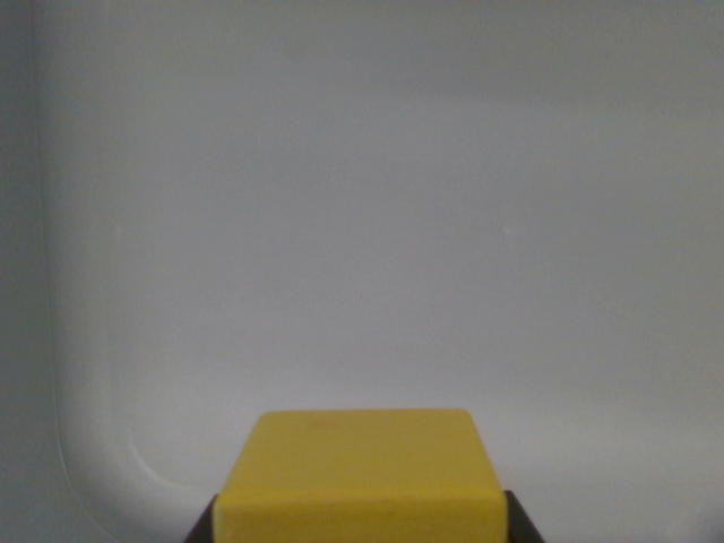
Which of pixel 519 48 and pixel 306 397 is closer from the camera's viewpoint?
pixel 519 48

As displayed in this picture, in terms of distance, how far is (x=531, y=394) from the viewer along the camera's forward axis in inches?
17.19

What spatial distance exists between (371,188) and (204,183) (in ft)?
0.336

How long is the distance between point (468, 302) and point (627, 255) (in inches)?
3.93

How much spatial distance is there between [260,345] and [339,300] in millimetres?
58

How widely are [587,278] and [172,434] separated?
0.916 ft

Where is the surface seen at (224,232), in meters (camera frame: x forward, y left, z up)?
(0.428, 0.088, 0.029)

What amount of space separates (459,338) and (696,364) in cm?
14.6

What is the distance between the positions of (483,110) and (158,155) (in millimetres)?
198

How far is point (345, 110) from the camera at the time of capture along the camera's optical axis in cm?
41.6

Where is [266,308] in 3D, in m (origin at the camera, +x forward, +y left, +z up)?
(0.434, 0.063, -0.018)

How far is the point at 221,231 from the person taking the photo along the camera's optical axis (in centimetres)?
42.8

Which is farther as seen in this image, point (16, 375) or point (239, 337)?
point (239, 337)

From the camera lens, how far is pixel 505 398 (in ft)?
1.434

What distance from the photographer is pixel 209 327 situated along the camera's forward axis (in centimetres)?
43.6

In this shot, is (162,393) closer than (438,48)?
No

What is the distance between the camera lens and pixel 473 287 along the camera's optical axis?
42.9cm

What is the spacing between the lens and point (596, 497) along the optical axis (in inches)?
17.45

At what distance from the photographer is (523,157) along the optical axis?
0.418 meters

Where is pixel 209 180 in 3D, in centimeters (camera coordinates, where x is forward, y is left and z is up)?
(42.3, 9.6, 6.0)

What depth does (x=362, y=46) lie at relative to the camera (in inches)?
16.17
